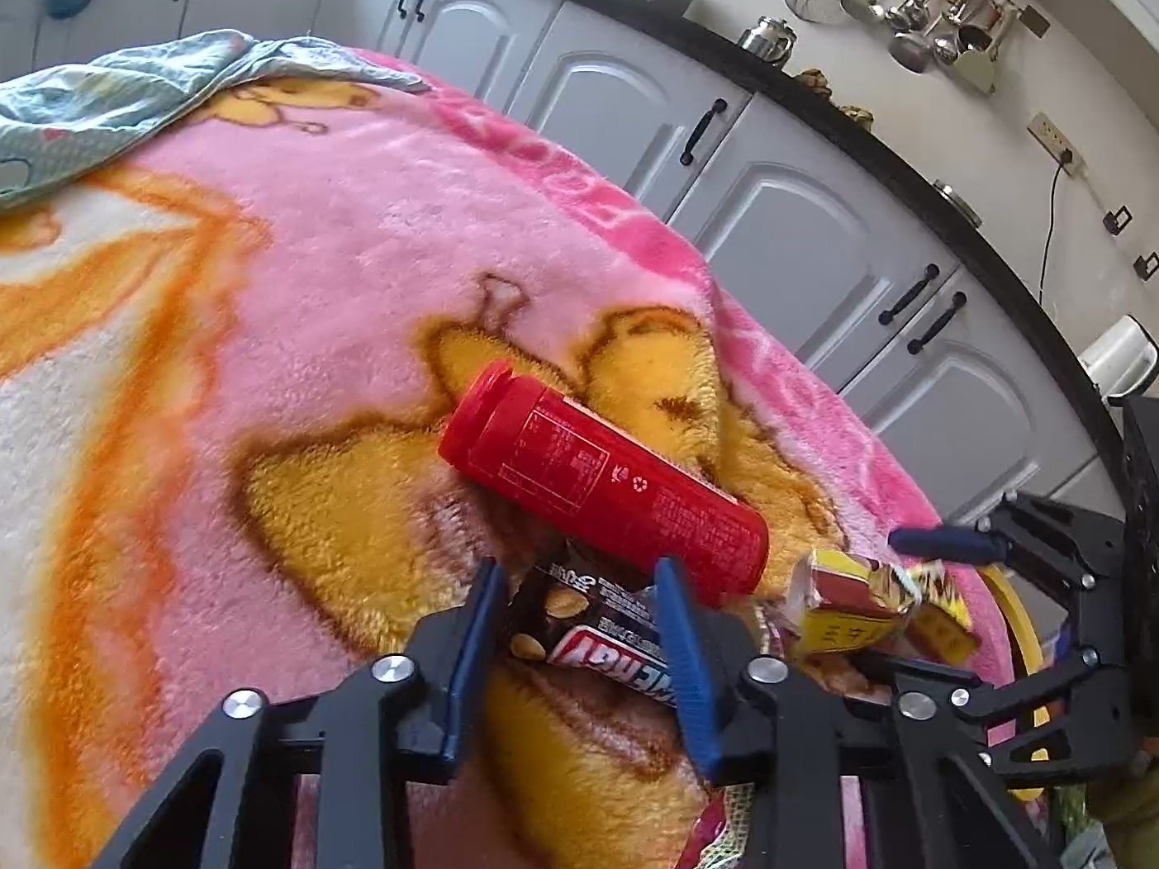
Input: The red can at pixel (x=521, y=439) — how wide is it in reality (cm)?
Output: 2.9 cm
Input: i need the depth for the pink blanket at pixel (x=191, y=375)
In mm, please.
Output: 111 mm
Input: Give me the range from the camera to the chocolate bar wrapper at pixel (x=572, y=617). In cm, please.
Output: 11.4 cm
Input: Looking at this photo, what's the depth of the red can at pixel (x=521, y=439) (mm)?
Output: 120 mm
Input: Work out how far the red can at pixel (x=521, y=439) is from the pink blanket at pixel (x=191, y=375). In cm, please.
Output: 9.6 cm
